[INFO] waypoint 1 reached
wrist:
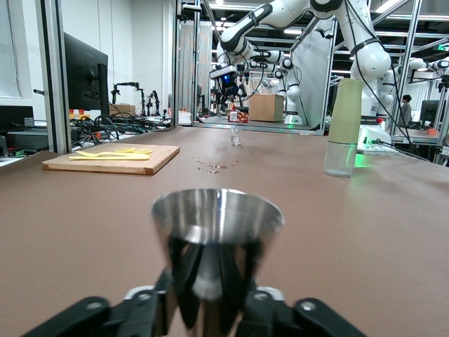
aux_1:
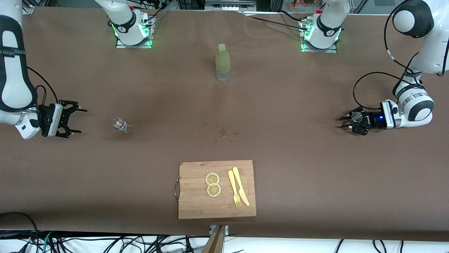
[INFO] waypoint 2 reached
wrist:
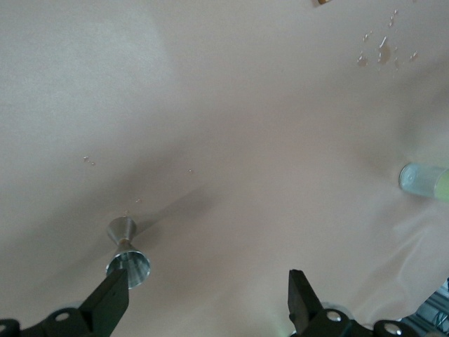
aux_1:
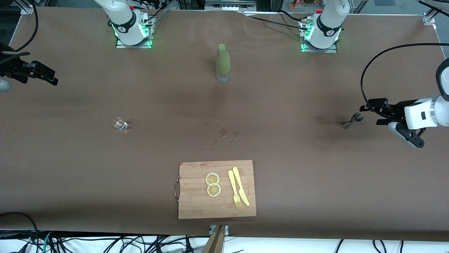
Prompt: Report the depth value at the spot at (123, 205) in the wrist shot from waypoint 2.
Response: About 0.404 metres from the camera.

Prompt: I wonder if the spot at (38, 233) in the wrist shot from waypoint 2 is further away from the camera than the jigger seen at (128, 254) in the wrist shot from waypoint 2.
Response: Yes

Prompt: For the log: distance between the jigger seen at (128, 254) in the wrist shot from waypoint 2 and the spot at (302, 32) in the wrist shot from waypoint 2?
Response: Just about 0.440 metres.

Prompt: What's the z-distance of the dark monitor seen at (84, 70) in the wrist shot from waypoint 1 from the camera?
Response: The camera is 1.305 metres from the dark monitor seen at (84, 70) in the wrist shot from waypoint 1.

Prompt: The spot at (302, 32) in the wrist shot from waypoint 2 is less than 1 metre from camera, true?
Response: Yes

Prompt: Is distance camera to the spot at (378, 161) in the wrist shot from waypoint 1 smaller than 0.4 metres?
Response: No

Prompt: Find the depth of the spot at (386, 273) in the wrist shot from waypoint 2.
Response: It's 0.706 metres away.

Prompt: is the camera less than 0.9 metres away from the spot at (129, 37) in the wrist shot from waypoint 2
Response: Yes

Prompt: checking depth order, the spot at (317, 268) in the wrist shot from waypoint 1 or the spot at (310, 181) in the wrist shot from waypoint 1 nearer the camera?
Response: The spot at (317, 268) in the wrist shot from waypoint 1, it seems.

